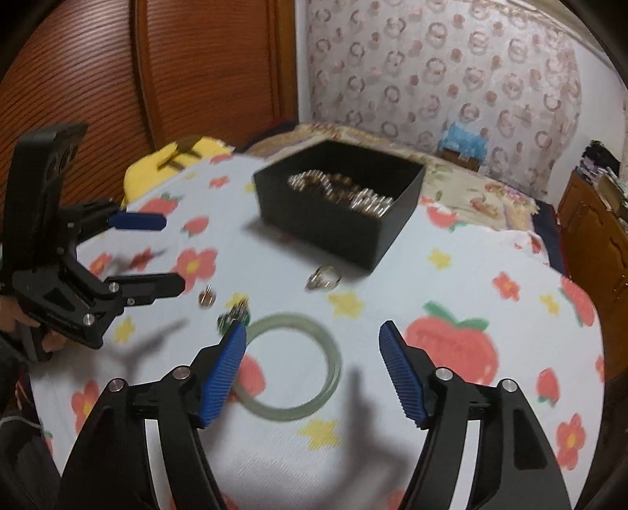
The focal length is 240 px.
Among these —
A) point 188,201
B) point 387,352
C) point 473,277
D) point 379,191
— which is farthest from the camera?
point 188,201

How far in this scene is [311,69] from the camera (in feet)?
5.47

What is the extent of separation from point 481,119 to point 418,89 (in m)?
0.54

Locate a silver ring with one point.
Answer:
[324, 277]

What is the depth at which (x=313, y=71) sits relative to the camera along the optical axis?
167.3 cm

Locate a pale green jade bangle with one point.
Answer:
[293, 365]

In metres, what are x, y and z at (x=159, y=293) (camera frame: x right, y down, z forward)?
(-0.097, 0.018, 0.130)

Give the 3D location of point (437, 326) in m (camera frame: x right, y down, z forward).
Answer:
(0.092, 0.046, 0.159)

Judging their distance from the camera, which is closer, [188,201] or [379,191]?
[379,191]

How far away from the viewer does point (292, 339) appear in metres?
0.16

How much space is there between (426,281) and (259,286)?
0.14 m

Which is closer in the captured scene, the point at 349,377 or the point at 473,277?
the point at 349,377

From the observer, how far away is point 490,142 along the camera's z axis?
1.31 m

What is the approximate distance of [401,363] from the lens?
8.7 cm

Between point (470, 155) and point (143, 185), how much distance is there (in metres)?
1.90

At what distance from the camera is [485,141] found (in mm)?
1334

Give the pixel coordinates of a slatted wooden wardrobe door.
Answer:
(157,71)

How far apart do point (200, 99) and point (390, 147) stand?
0.97 meters

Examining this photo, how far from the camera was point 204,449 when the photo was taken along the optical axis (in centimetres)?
10.4

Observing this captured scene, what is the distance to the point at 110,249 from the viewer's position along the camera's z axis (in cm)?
23.6
